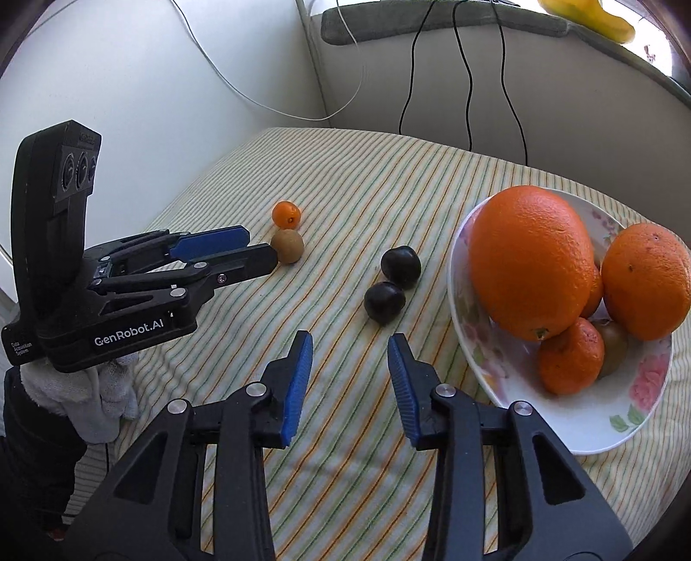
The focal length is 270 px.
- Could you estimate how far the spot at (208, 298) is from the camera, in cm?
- 11.3 cm
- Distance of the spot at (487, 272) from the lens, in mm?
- 99 mm
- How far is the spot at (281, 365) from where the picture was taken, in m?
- 0.090 m
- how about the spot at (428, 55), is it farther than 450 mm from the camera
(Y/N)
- N
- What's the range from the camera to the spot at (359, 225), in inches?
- 8.0 in
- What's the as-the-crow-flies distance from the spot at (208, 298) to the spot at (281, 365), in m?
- 0.053 m
